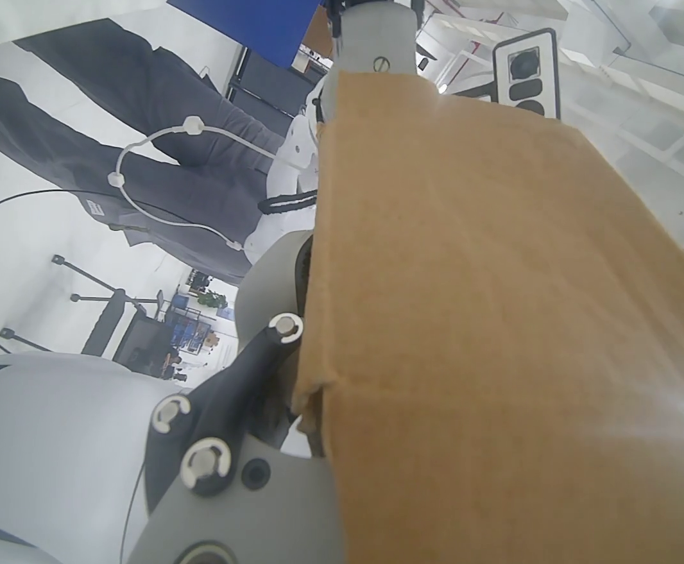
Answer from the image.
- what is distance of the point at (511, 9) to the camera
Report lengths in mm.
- 5446 millimetres
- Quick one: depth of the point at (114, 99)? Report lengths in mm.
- 698 millimetres
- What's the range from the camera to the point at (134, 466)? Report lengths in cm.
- 29.4 centimetres
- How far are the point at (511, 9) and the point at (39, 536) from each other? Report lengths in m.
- 8.373 metres
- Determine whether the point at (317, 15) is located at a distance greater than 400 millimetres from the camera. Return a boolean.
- true
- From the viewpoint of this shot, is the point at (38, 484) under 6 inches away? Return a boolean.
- false
